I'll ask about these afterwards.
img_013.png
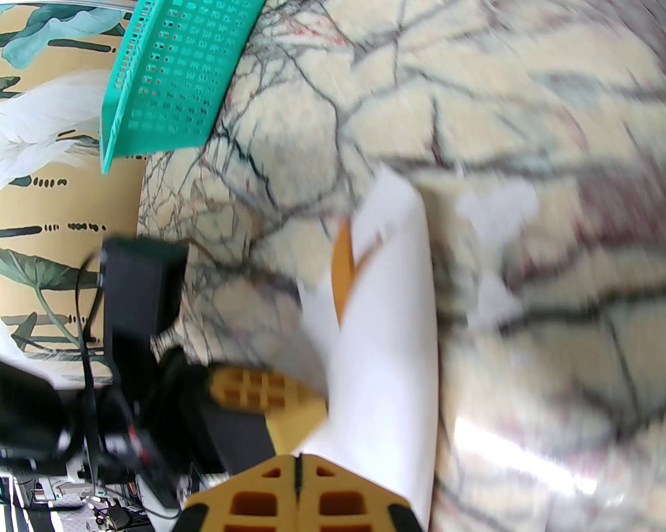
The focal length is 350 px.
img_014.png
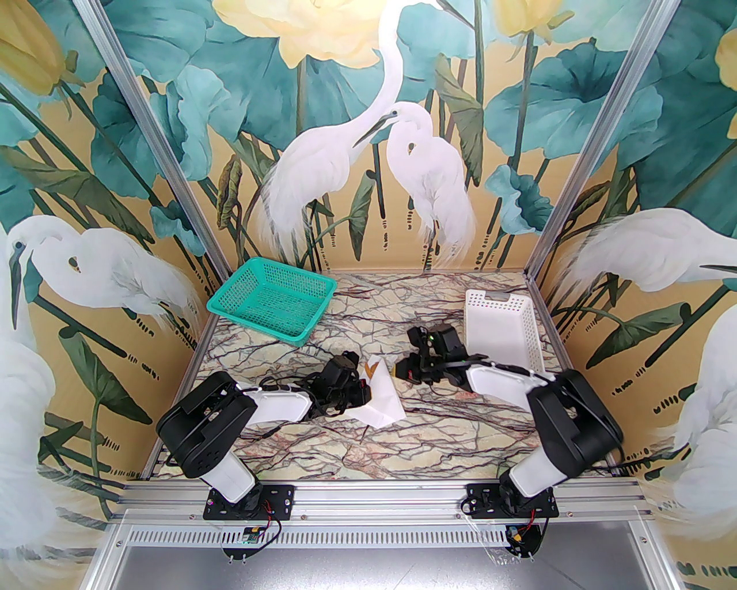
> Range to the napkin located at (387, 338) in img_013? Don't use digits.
One hundred thirty-nine millimetres.
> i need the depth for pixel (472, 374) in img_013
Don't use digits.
One hundred twenty-four millimetres.
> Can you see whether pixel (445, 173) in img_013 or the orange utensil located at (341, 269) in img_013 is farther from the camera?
The orange utensil located at (341, 269) in img_013.
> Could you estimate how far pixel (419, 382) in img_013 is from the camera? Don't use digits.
One hundred thirty-two millimetres.
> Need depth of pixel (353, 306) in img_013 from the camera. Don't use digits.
One hundred fifty-four millimetres.
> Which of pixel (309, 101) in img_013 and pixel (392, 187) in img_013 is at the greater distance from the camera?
Pixel (309, 101) in img_013.
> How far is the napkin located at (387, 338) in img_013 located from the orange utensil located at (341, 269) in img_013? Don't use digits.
Fifty-two millimetres.
